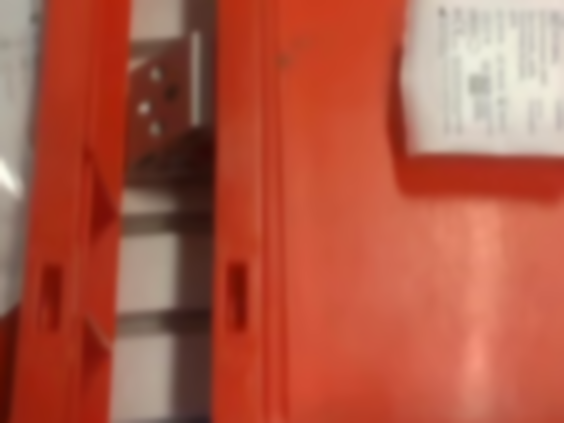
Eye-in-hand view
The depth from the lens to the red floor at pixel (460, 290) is 15.6 in.
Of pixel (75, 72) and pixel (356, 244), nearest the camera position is pixel (75, 72).
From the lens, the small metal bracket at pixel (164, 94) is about 15.8 in away.
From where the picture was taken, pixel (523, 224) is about 15.9 in away.
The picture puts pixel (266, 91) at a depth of 13.7 in.
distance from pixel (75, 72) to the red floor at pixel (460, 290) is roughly 6.5 in
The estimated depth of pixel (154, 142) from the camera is 15.7 in.
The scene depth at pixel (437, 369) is 15.2 in.
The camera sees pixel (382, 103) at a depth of 16.8 in.
